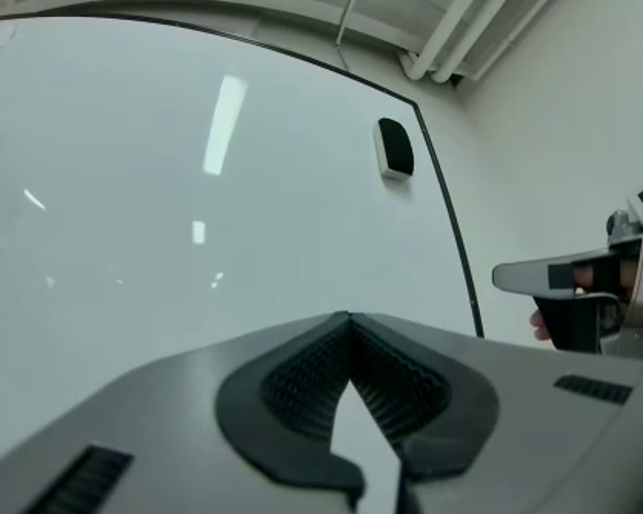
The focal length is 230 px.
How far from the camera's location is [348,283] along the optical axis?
0.927ft

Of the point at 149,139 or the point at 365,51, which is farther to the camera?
the point at 365,51

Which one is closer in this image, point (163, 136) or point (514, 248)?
point (163, 136)

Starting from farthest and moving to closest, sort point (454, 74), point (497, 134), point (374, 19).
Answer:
point (454, 74) → point (497, 134) → point (374, 19)

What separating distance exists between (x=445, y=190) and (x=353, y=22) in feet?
4.206

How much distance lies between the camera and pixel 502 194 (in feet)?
3.373

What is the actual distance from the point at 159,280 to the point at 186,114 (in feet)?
0.691

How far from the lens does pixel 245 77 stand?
0.967ft

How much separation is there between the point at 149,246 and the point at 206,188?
0.285 ft

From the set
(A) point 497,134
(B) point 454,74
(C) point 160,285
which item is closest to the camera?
(C) point 160,285

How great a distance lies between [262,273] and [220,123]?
0.666ft

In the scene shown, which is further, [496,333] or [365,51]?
[365,51]

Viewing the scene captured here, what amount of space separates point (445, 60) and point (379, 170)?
4.388ft

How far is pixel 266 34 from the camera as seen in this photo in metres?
0.907

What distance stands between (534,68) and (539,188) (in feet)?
2.363

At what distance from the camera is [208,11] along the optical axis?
82.6 centimetres

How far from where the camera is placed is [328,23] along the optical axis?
991mm

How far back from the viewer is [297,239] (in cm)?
27.2

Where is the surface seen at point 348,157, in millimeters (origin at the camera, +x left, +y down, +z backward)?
(-40, -153, -334)

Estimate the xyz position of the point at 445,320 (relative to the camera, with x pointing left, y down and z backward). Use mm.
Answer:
(-181, 102, -322)

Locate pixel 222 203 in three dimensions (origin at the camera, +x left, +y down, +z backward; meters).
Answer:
(0.112, -0.056, -0.247)

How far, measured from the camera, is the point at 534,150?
2.776 feet

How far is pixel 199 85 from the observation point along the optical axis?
0.262 meters
